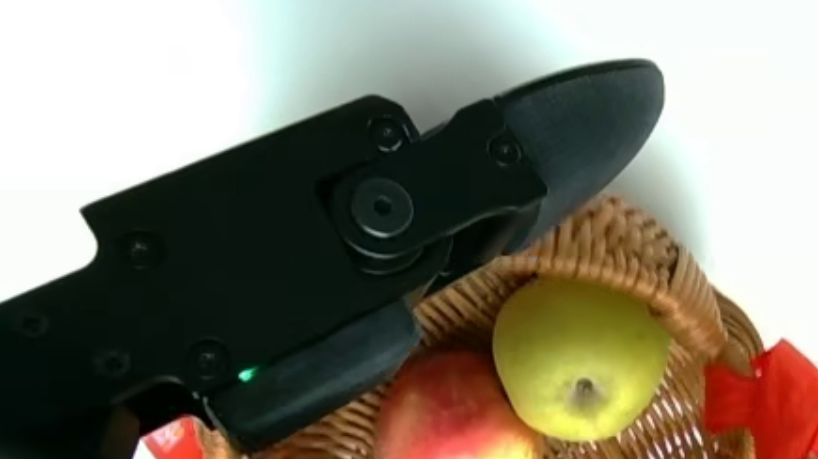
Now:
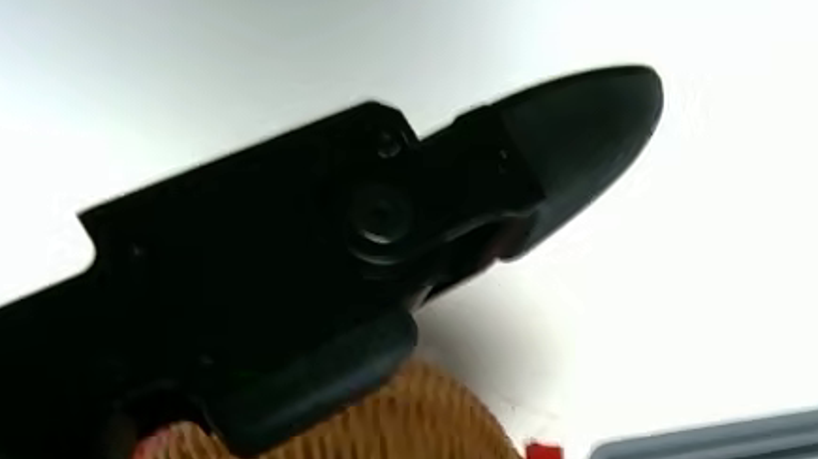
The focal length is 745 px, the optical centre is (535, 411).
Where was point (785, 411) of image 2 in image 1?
out of view
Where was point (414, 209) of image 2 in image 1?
on the gripper
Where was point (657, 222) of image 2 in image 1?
out of view
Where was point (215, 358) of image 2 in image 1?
on the gripper
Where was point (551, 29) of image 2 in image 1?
out of view
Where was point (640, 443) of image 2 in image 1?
out of view
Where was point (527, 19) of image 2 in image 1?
out of view
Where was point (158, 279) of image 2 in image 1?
on the gripper
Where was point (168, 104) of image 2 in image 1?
out of view
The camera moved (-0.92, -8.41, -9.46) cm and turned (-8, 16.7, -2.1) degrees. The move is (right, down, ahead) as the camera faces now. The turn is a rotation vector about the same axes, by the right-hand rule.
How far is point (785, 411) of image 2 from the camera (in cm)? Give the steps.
In image 1: out of view, so can't triangulate
Estimated depth ≈ 50.8 cm
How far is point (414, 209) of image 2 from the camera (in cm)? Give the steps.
In image 1: it moves with the camera, so can't triangulate
Estimated depth ≈ 8.1 cm
